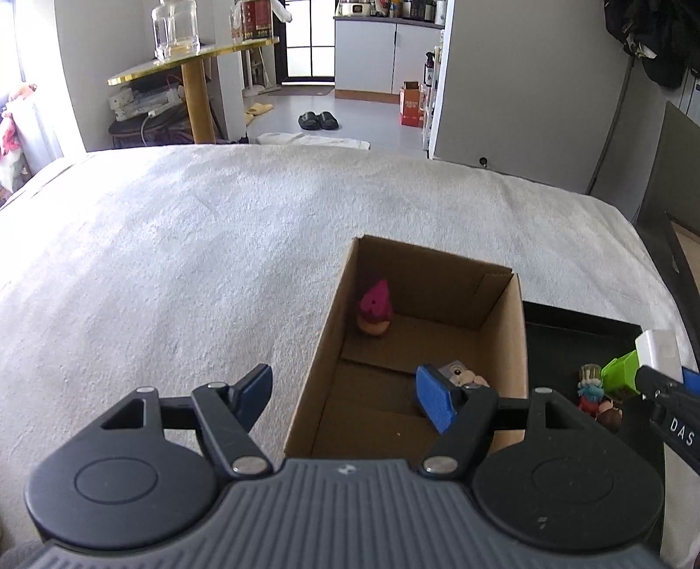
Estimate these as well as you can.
The white textured cloth @ (175,245) is less than 600 mm from camera, true?
[A] No
[B] Yes
=> [B]
What is the depth value of the spot at (459,300)?
[A] 958 mm
[B] 300 mm
[C] 537 mm
[D] 1712 mm
=> [B]
Given the spot at (516,155) and the spot at (88,234), return the one farther from the camera.
[A] the spot at (516,155)
[B] the spot at (88,234)
=> [A]
Is it the case that the spot at (395,443) is closer to the camera than the spot at (188,101)?
[A] No
[B] Yes
=> [B]
I want to know how far the spot at (564,338) is from the white textured cloth @ (175,245).
[A] 1153 mm
[B] 5201 mm
[C] 543 mm
[D] 2449 mm
=> [C]
